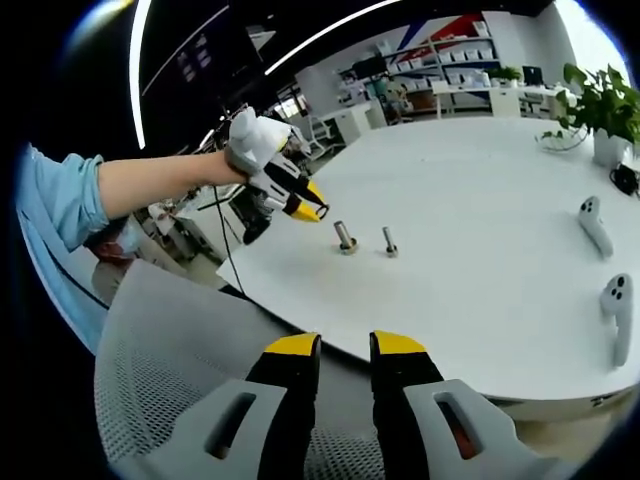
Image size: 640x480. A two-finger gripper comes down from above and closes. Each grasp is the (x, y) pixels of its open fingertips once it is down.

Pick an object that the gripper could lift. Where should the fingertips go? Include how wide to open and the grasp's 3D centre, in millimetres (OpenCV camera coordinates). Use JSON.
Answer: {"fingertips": [[335, 244], [350, 228]], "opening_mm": 46, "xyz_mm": [12, -6, 403]}

